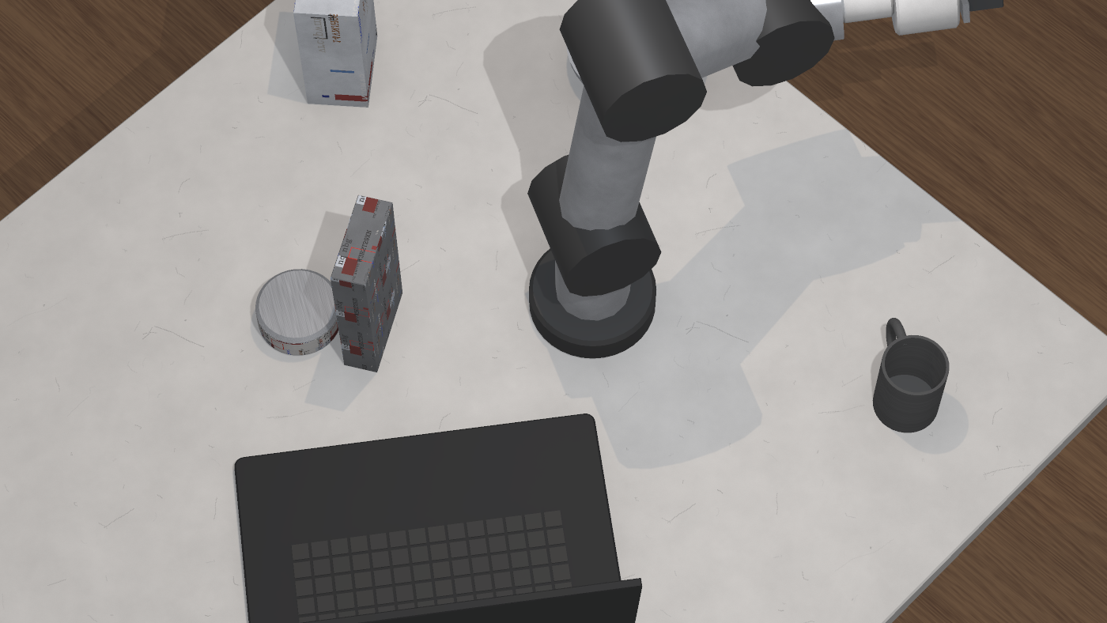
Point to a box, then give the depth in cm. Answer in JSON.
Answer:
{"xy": [367, 283], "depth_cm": 254.4}

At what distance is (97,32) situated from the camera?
13.118ft

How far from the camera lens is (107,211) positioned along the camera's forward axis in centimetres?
278.9

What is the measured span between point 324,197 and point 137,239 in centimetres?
19.8

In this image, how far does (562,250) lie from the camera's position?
254.9 cm

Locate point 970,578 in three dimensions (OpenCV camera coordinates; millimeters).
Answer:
(558, 357, 3584)

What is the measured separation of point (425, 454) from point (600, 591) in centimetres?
35.9

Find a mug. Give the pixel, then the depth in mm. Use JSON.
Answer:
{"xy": [909, 380], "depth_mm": 2690}

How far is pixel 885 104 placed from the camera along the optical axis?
12.908 feet

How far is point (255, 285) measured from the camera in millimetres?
2748

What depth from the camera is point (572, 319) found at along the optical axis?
8.821 feet

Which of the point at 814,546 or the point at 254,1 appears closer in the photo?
the point at 814,546

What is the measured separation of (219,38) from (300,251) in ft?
4.251

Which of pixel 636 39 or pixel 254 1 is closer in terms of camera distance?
pixel 636 39

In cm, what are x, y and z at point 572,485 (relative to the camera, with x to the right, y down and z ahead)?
(1.9, 17.1, 262.8)

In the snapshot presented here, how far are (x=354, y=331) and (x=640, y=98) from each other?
0.464m

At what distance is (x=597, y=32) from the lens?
2.325 meters

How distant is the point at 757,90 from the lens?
2856mm

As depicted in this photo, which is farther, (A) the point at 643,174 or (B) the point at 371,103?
(B) the point at 371,103
